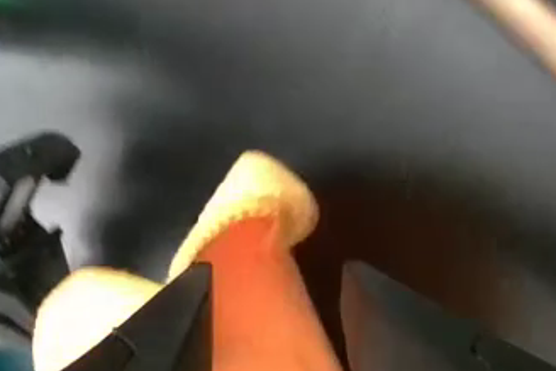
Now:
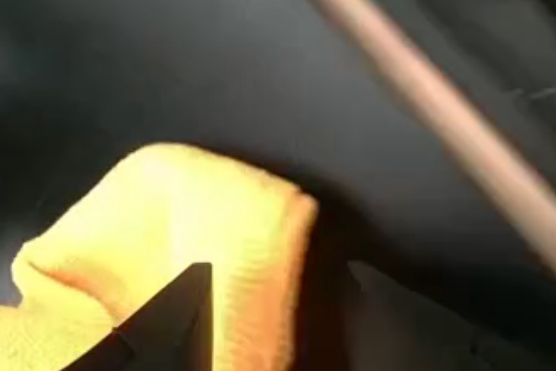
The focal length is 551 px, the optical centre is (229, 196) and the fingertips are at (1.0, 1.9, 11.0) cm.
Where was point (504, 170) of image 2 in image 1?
out of view
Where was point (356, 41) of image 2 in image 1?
[507, 26]
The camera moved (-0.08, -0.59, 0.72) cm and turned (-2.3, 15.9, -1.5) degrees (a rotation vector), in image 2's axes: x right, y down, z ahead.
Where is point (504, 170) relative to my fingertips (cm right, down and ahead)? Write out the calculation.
Match in image 1: out of view, so can't triangulate
Depth by eye ≈ 10.0 cm
Right of the camera = (x − centre x) × depth ÷ focal length = (504 − 229) × 10.0 ÷ 551 = 5.0 cm
Down from the camera = (y − centre y) × depth ÷ focal length = (170 − 196) × 10.0 ÷ 551 = -0.5 cm
From the fingertips = (right, down, depth) − fingertips = (5.0, -0.5, 10.0) − (1.0, 1.9, 11.0) = (4.0, -2.4, -1.0) cm
Is that point where the fingertips would close? no
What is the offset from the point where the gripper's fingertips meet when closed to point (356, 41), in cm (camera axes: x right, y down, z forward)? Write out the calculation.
Match in image 1: (507, 26)
Lens distortion: small
With the camera's turn undone = (507, 26) rotated by (2.3, -15.9, 1.5) degrees = (341, 23)
Shift in y = 23 − 41 = -18 px
Pixels from centre = 23 − 196 = -173 px
Depth = (focal length × move down − pixels from centre × move ahead) ÷ shift = (551 × (-0.59) − (-173) × 0.72) ÷ (-18) = (-325.09 − (-124.56)) ÷ (-18) = -200.53 ÷ (-18) = 11.1 cm
Right of the camera = (x − centre x) × depth ÷ focal length = (356 − 229) × 11.1 ÷ 551 = 2.6 cm
Down from the camera = (y − centre y) × depth ÷ focal length = (41 − 196) × 11.1 ÷ 551 = -3.1 cm
From the fingertips = (right, down, depth) − fingertips = (2.6, -3.1, 11.1) − (1.0, 1.9, 11.0) = (1.6, -5.0, 0.1) cm
Is that point where the fingertips would close? no
